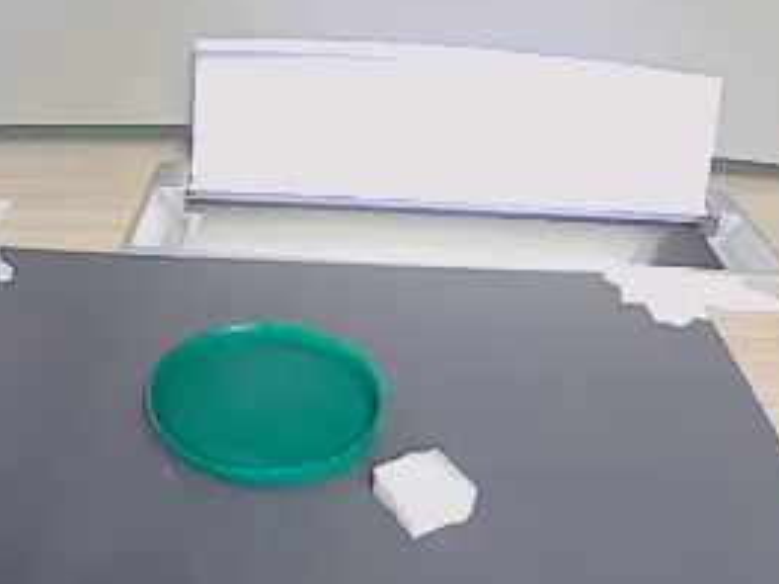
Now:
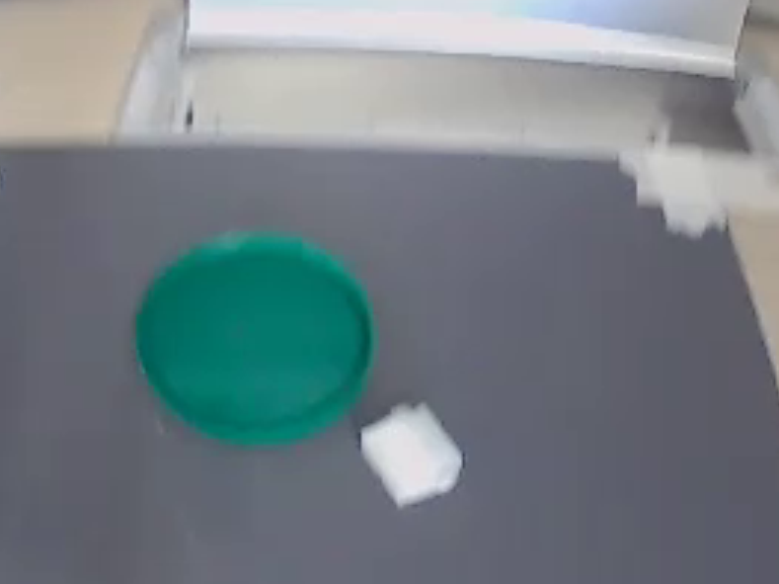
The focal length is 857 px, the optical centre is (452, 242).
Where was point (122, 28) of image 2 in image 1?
[130, 175]
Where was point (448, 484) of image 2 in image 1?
[465, 516]
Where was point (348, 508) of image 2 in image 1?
[361, 540]
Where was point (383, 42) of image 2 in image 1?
[375, 201]
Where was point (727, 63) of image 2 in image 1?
[697, 209]
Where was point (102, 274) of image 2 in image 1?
[113, 350]
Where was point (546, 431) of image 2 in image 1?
[557, 476]
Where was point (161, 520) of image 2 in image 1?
[165, 547]
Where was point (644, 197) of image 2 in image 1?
[628, 298]
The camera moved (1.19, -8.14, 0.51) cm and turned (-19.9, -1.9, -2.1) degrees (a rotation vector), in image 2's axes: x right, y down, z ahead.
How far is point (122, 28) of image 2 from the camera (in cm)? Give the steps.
Same point in image 1: (130, 175)
Lens distortion: too large to triangulate
Depth ≈ 41.0 cm
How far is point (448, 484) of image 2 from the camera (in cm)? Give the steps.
Same point in image 1: (465, 516)
Lens distortion: too large to triangulate
Depth ≈ 26.0 cm
